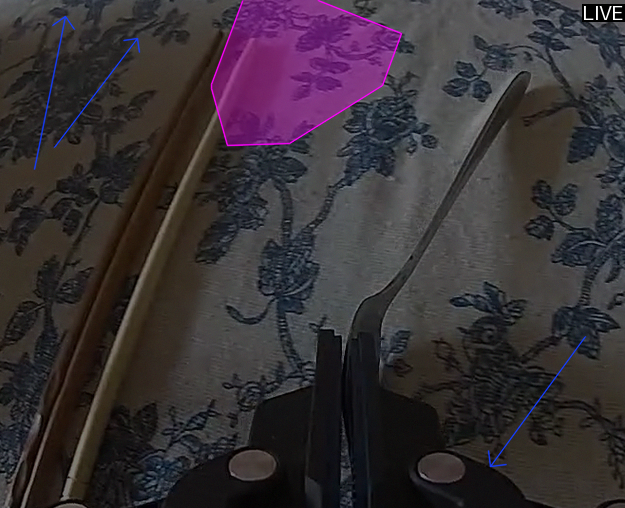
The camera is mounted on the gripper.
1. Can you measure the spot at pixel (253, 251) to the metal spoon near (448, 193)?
2.3 in
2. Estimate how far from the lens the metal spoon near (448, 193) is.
6.6 in
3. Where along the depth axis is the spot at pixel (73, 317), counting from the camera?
6.5 in
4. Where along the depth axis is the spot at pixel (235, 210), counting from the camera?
7.0 in
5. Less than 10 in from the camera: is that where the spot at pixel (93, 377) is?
yep
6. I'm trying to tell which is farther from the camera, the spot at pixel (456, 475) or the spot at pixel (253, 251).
the spot at pixel (253, 251)
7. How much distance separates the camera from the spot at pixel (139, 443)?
5.6 in
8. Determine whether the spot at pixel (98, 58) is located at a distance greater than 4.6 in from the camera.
yep
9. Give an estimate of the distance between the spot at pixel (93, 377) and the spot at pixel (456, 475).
4.4 in
